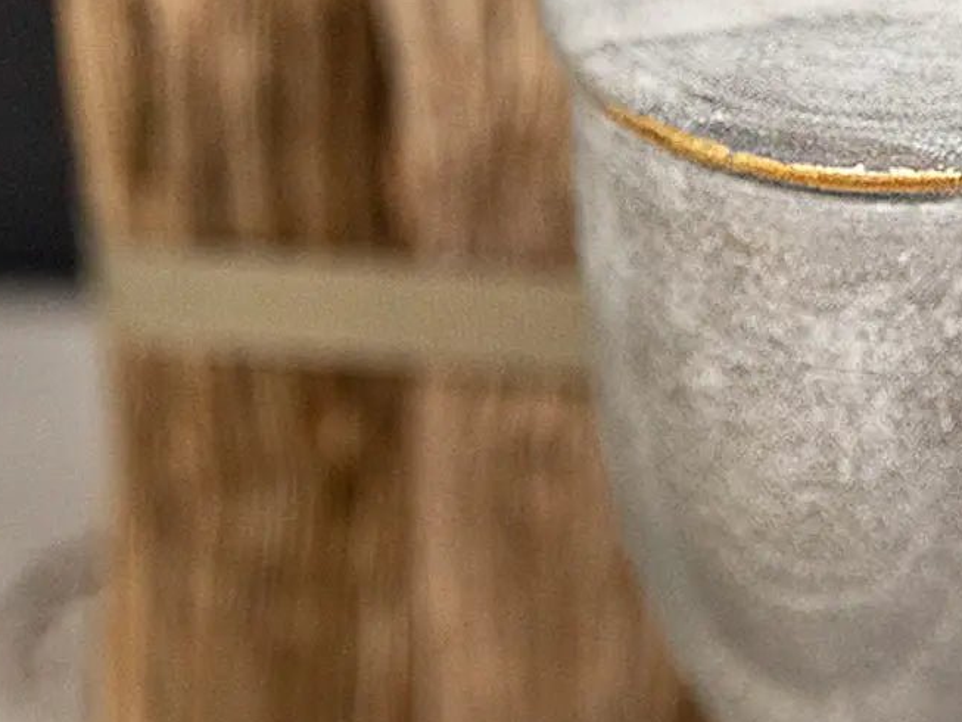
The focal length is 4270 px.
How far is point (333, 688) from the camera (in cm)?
84.1
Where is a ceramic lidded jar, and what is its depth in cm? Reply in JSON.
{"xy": [903, 263], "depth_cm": 60.9}
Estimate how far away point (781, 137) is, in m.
0.60
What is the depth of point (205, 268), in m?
0.78
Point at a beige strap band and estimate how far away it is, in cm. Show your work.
Position in the image: (342, 307)
Edges: (100, 286), (582, 324)
Span in pixels = √((582 − 100)² + (324 − 286)²) = 483 px
Real span ≈ 8.9 cm
Depth = focal length × real span / span in pixels = 4270 × 8.9 / 483 = 78.7 cm
